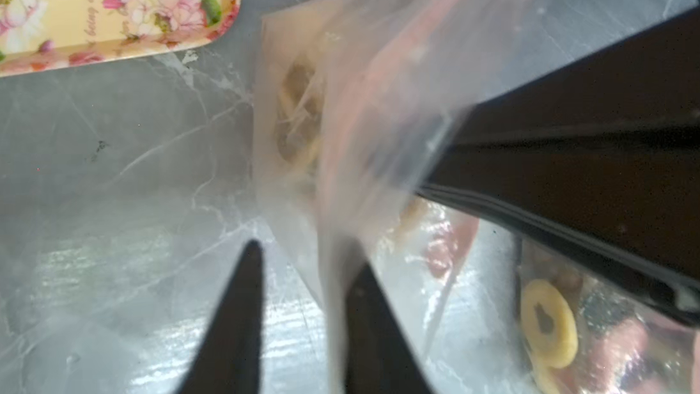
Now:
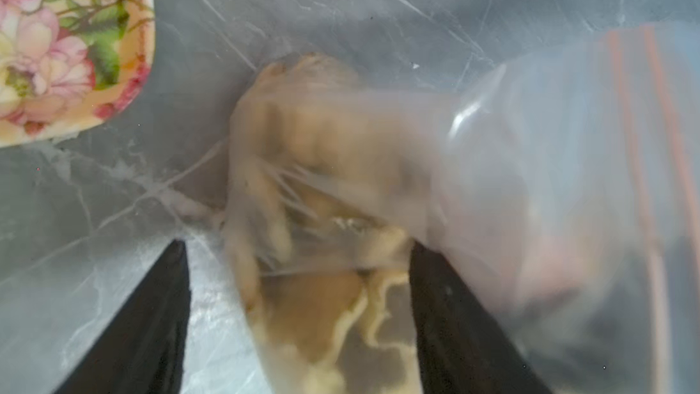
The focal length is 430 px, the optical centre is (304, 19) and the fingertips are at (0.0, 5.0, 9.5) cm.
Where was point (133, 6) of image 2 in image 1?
out of view
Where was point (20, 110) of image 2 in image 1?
[163, 38]
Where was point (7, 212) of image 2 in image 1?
[158, 105]
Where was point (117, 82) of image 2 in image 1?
[219, 20]
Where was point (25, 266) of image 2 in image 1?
[169, 139]
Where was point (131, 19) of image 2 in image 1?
out of view
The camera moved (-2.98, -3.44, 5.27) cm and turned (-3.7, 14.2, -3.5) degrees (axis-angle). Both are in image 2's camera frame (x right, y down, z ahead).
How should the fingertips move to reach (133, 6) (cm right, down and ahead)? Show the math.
Match in image 1: out of view, so can't triangulate
Estimated depth ~ 13.5 cm
Right of the camera = (x - centre x) * depth / focal length = (133 - 304) * 13.5 / 430 = -5.4 cm
Down from the camera = (y - centre y) * depth / focal length = (6 - 19) * 13.5 / 430 = -0.4 cm
From the fingertips = (right, down, depth) - fingertips = (-5.4, -0.4, 13.5) - (0.0, 5.0, 9.5) = (-5.4, -5.4, 4.0) cm
Between the fingers? no
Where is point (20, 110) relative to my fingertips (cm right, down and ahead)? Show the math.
Match in image 1: (163, 38)
Lens distortion: small
Corrected for the turn = (163, 38) rotated by (3.7, -14.2, 3.5) degrees = (31, -3)
Shift in y = -3 - 110 = -113 px
Pixels from centre = -3 - 19 = -22 px
Depth = (focal length * move down - pixels from centre * move ahead) / shift = (430 * (-3.44) - (-22) * 5.27) / (-113) = (-1479.2 - (-115.94)) / (-113) = -1363.26 / (-113) = 12.1 cm
Right of the camera = (x - centre x) * depth / focal length = (20 - 304) * 12.1 / 430 = -8.0 cm
Down from the camera = (y - centre y) * depth / focal length = (110 - 19) * 12.1 / 430 = 2.6 cm
From the fingertips = (right, down, depth) - fingertips = (-8.0, 2.6, 12.1) - (0.0, 5.0, 9.5) = (-8.0, -2.4, 2.6) cm
Between the fingers? no
